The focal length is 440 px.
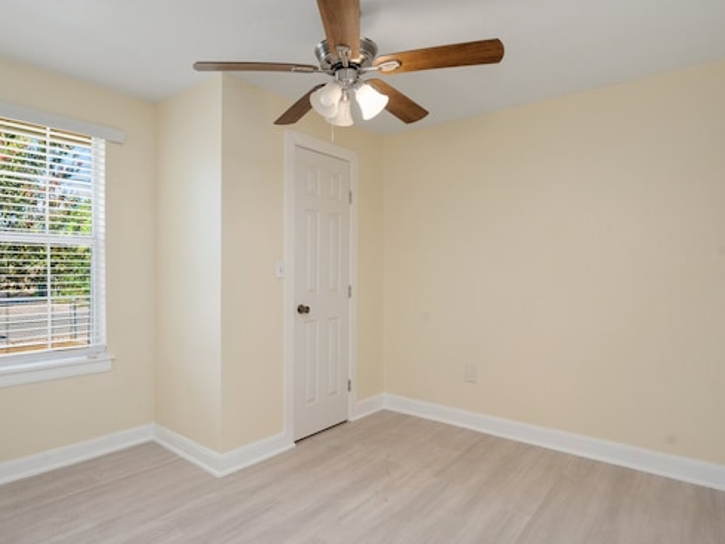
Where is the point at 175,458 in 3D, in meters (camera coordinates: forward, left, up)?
(2.77, 1.21, -1.21)

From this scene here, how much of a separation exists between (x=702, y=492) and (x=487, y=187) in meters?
2.25

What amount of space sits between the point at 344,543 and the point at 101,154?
2.71 meters

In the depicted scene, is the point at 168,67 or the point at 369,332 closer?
the point at 168,67

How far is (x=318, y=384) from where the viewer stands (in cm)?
331

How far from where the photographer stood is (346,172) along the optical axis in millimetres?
3559

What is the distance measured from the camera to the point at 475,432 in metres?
3.41

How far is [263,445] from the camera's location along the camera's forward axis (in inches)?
112

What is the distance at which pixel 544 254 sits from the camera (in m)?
3.21

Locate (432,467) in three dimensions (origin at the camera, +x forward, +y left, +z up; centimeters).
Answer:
(279, -43, -122)

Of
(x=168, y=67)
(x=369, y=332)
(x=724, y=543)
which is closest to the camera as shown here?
(x=724, y=543)

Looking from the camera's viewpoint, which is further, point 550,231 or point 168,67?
point 550,231

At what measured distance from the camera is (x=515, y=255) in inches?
131

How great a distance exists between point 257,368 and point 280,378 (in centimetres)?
23

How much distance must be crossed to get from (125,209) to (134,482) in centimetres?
173

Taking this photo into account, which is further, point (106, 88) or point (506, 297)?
point (506, 297)

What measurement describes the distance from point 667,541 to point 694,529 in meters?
0.21

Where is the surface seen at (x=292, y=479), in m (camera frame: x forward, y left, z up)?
(2.56, 0.41, -1.21)

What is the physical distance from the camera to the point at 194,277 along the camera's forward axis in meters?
2.79

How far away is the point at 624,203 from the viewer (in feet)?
9.60

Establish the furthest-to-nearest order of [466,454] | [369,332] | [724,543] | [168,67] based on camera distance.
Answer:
[369,332]
[466,454]
[168,67]
[724,543]

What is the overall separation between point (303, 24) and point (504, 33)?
101 centimetres

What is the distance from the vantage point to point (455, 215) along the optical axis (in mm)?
3602
